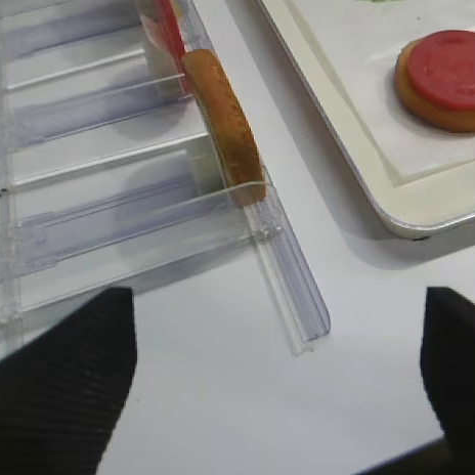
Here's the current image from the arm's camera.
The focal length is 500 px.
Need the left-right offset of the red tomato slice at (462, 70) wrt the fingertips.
right: 5.5 inches

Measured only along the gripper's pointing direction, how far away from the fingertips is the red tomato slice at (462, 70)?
~11.1 inches

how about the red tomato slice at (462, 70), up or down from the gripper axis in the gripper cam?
up

